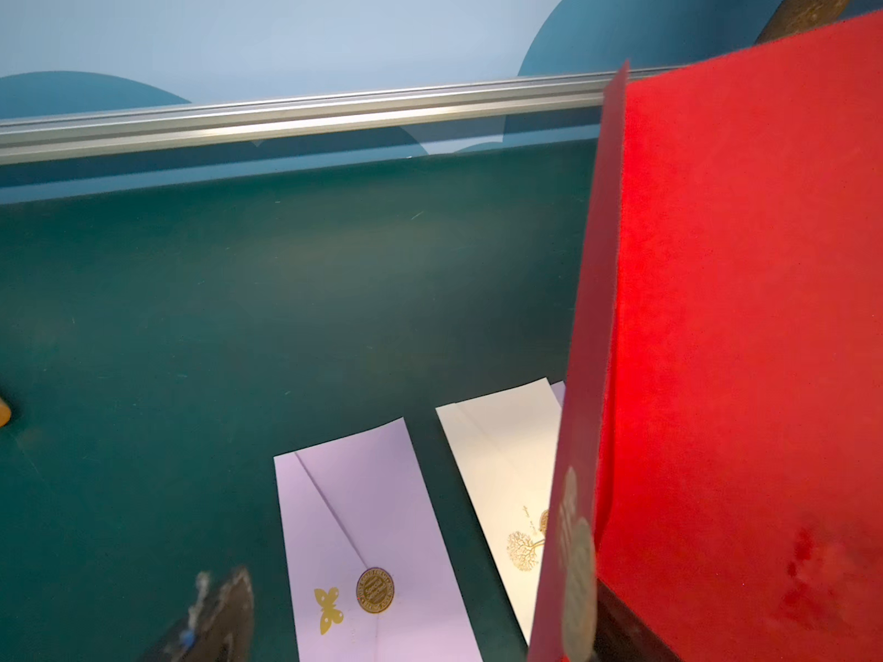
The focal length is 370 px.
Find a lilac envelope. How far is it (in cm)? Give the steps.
Pixel: (355, 504)
Opposite edges: (290, 585), (442, 539)
Span in the image = √((442 − 290)² + (585 − 539)²) = 159 px
Actual span ≈ 10.7 cm
Distance from the camera = focal length × actual span / span in the image = 370 × 10.7 / 159 = 24.9 cm
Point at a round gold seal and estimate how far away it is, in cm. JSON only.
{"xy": [374, 582], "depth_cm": 25.1}
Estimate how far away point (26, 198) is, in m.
0.450
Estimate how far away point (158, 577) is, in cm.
25.0
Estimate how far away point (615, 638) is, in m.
0.068
